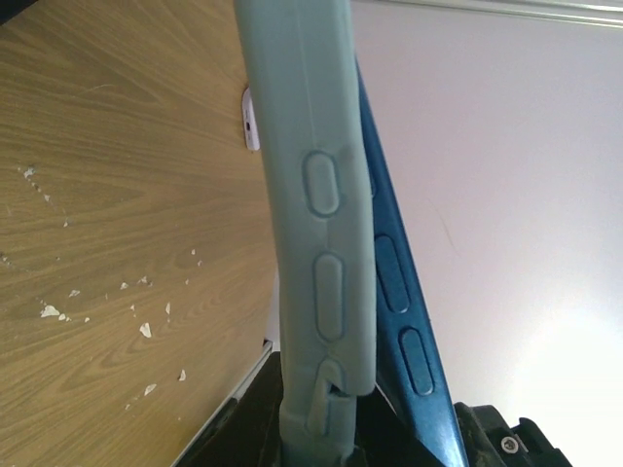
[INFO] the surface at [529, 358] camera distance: 73.5 centimeters
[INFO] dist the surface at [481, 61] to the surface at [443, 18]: 10.5 centimeters
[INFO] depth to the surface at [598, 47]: 64.7 centimeters
